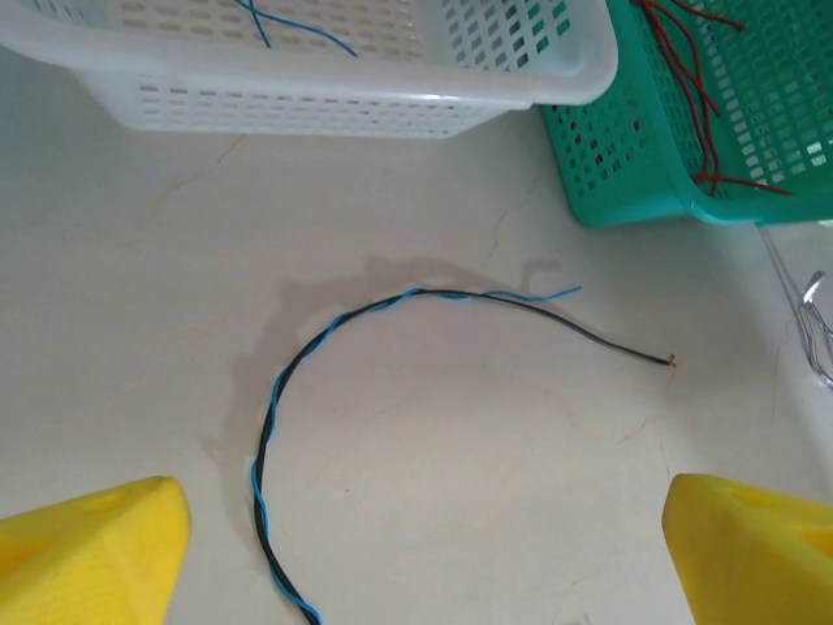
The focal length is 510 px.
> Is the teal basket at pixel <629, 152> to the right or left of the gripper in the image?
Right
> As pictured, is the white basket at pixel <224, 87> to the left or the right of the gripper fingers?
Left
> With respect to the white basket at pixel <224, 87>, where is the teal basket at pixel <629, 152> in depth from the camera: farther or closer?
Farther
